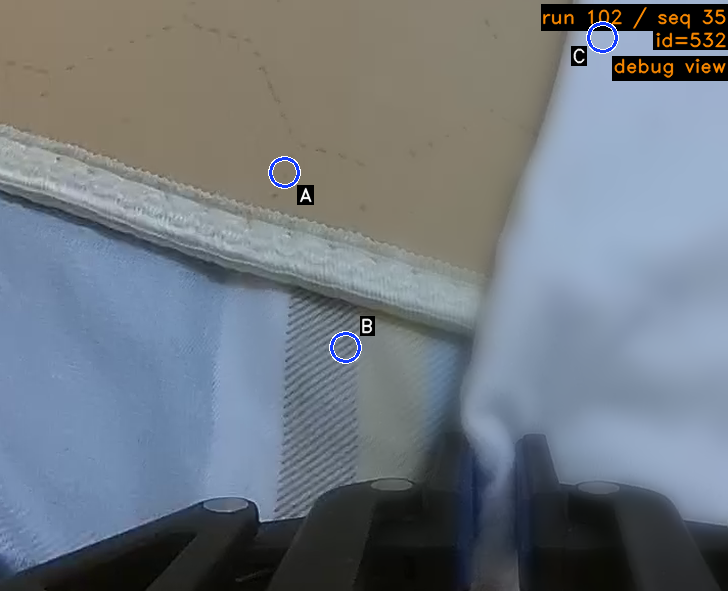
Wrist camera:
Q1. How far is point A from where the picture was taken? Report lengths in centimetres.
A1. 17.6cm.

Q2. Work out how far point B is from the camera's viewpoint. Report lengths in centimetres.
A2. 16.1cm.

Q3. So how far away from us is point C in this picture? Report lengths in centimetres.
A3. 19.7cm.

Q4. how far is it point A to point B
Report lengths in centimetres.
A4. 4.4cm.

